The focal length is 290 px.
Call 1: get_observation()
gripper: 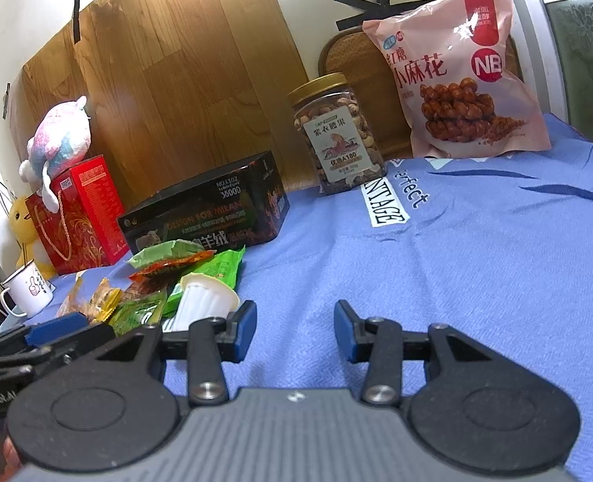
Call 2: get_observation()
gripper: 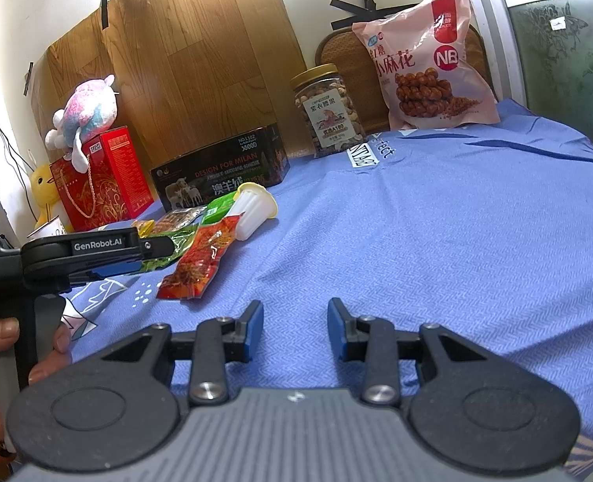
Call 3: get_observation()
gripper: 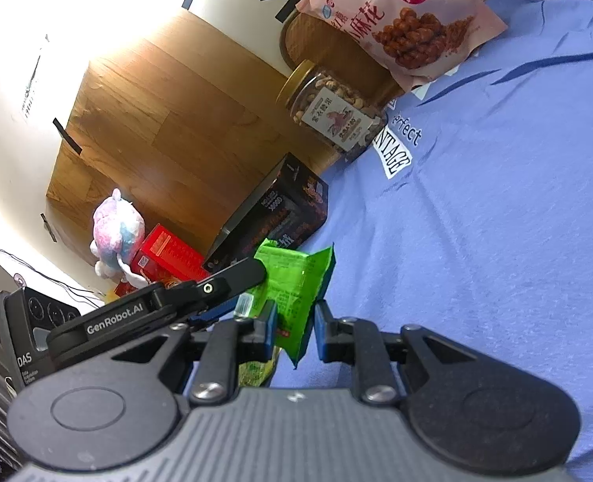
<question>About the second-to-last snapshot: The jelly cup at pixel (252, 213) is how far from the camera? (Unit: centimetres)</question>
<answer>27.1 cm</answer>
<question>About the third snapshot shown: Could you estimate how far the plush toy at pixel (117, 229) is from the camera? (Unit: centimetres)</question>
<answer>53.1 cm</answer>
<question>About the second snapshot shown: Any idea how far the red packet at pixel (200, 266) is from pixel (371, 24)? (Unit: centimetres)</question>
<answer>50.9 cm</answer>
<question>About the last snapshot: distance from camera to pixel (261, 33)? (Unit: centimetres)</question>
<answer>41.6 cm</answer>
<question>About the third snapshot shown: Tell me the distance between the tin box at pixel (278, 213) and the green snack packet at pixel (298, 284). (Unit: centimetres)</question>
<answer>23.7 cm</answer>
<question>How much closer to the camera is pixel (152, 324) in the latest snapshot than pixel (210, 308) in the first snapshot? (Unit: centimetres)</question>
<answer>6.2 cm</answer>
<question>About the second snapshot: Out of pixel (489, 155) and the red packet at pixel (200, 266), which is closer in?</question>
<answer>the red packet at pixel (200, 266)</answer>
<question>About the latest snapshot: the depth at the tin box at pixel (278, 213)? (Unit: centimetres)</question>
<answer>38.2 cm</answer>
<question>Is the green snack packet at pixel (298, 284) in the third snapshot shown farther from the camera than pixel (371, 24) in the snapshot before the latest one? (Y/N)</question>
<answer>N</answer>
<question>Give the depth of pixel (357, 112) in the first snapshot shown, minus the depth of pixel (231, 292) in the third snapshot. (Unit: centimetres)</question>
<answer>18.4 cm</answer>
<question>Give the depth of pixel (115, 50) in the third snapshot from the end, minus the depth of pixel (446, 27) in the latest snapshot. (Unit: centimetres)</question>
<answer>13.7 cm</answer>
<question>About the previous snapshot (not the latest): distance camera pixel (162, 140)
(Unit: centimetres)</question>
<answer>59.8 cm</answer>
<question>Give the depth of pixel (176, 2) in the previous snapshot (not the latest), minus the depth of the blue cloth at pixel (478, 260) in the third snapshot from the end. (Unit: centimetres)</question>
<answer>26.1 cm</answer>
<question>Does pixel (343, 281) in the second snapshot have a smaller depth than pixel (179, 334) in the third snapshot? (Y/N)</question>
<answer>N</answer>
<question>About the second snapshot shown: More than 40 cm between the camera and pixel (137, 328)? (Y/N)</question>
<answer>N</answer>
